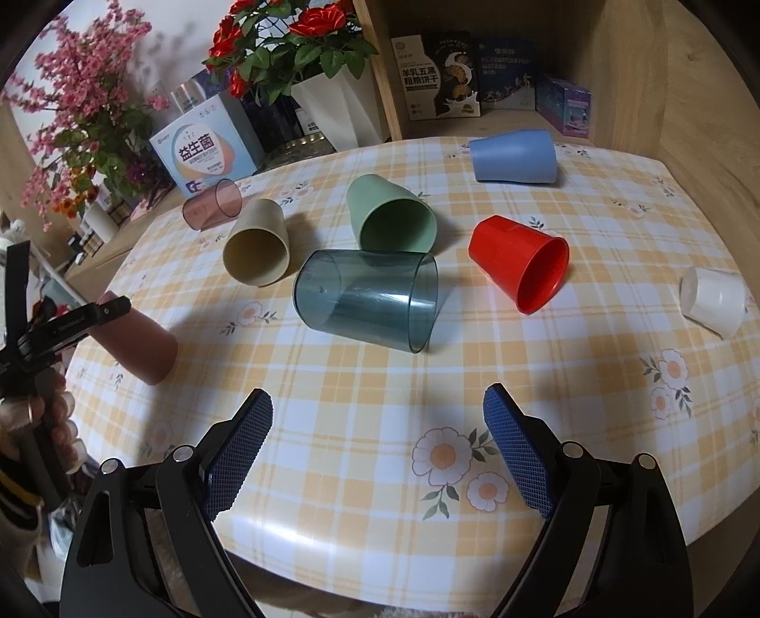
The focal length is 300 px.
What's the distance from my viewpoint to the brown cup at (x=136, y=340)?
Somewhere near 9.0 inches.
The teal cup at (x=373, y=297) width?
Approximately 2.5 inches.
I need the length of the teal cup at (x=373, y=297).
It measures roughly 4.3 inches.
